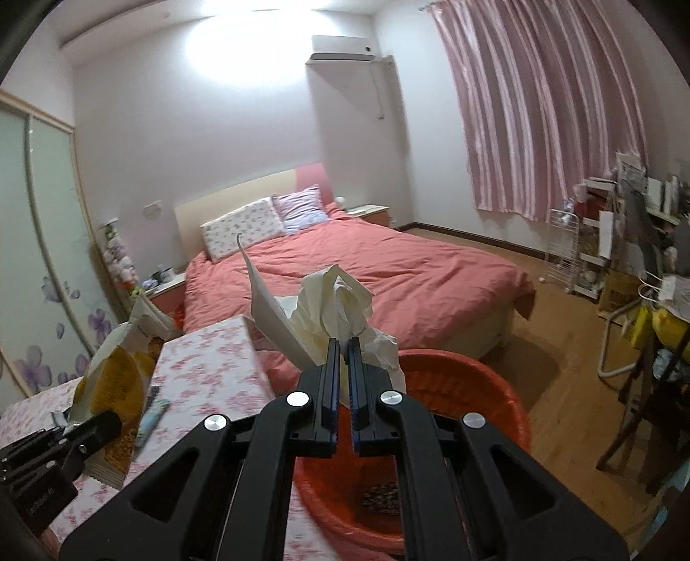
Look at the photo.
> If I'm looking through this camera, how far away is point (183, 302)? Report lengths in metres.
1.91 meters.
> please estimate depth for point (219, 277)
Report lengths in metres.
1.63 meters.
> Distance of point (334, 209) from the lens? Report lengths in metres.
2.47 meters.
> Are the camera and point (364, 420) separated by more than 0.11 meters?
No.
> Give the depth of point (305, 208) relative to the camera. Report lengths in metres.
2.34 meters.
